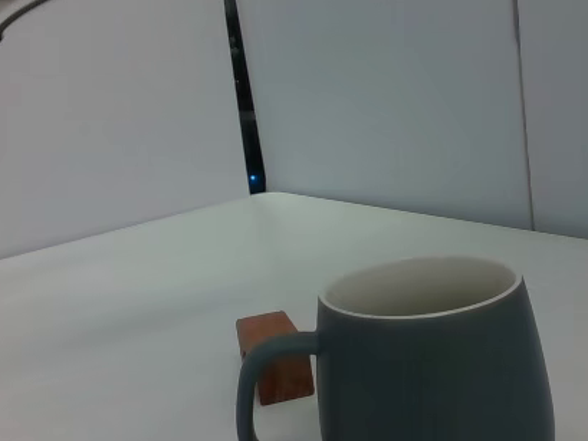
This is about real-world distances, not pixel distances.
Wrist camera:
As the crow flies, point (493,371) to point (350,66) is 59 cm.
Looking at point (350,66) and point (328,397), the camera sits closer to point (328,397).
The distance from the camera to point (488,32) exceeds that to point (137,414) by 23 cm.
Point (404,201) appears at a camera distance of 85 cm.
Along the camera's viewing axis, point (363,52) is 84 cm out.
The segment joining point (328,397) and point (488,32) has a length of 45 cm.
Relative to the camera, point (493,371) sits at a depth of 31 cm.
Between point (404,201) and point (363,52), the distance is 15 cm.
